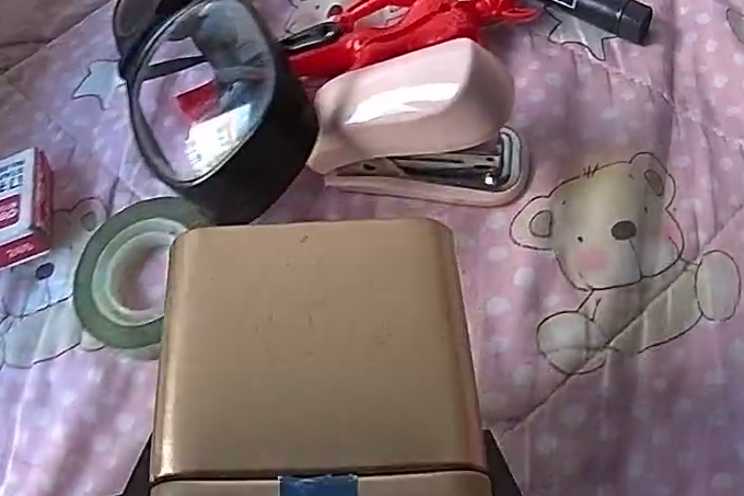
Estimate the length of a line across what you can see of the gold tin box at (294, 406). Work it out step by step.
Physical size ≈ 4.6 cm
Edge pixels: (154, 414), (477, 397)
Size in the image = √((477 - 154)² + (414 - 397)²) = 323 px
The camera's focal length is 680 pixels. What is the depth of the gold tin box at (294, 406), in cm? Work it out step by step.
Distance from the camera = focal length · physical size / size in the image = 680 · 4.6 / 323 = 9.7 cm
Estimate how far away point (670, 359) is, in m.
0.150
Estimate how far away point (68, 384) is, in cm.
18.6
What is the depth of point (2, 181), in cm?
20.8
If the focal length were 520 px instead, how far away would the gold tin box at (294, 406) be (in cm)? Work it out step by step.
Distance from the camera = focal length · physical size / size in the image = 520 · 4.6 / 323 = 7.4 cm
